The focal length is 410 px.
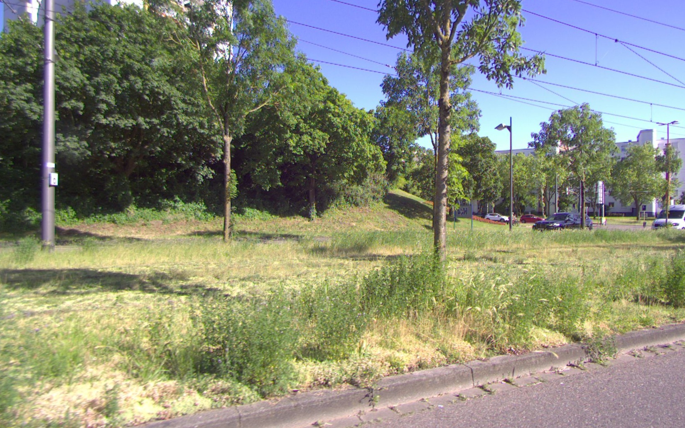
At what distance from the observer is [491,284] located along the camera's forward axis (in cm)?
429

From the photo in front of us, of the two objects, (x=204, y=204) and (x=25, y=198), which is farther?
(x=204, y=204)

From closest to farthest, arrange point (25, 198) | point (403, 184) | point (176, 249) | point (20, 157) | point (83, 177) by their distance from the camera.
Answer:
point (176, 249), point (25, 198), point (83, 177), point (20, 157), point (403, 184)

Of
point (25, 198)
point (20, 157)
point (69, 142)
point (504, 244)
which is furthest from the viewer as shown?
point (20, 157)

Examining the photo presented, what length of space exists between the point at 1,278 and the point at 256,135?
24289 millimetres

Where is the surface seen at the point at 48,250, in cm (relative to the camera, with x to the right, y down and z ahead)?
(-819, 98, 1130)

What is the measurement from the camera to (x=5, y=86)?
19.7m

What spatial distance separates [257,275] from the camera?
316 inches

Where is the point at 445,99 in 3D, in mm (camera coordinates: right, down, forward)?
(1218, -1311, 4864)

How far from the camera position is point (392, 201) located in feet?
126

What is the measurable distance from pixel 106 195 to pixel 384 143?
27075 millimetres

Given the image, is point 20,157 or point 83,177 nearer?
point 83,177

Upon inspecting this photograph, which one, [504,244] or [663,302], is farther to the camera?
[504,244]

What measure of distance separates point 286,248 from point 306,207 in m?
18.0

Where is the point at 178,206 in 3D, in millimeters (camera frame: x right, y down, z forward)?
(-10816, -493, 26728)

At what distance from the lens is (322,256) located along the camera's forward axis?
37.3ft

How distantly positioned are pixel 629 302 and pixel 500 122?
18.6 metres

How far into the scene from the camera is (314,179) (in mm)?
30467

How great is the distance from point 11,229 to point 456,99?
941 inches

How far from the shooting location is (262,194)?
103 feet

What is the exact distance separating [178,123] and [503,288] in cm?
2052

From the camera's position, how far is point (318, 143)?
30.3m

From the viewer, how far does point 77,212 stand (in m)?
22.9
